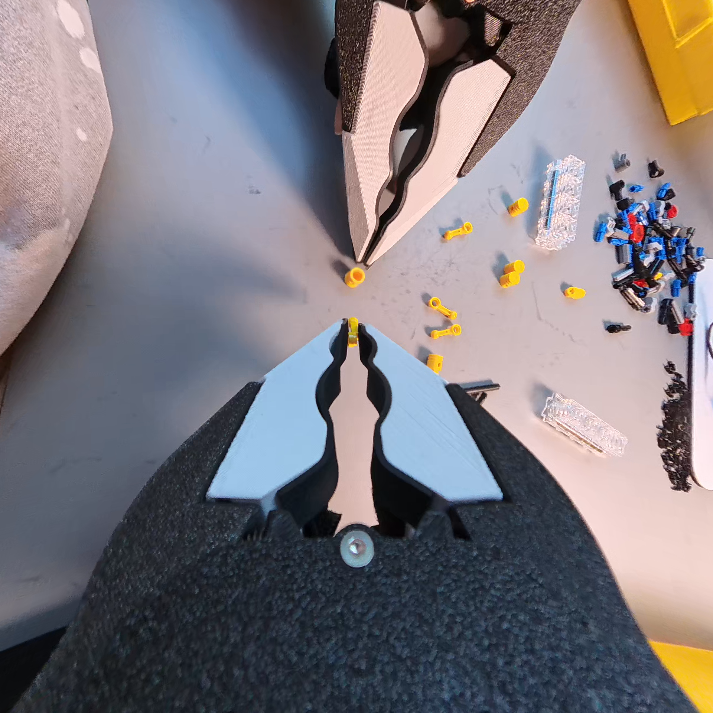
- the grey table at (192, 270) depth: 6.3 inches
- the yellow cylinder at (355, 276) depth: 7.3 inches
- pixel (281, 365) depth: 4.1 inches
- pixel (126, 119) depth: 6.0 inches
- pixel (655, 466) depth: 10.5 inches
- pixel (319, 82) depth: 7.4 inches
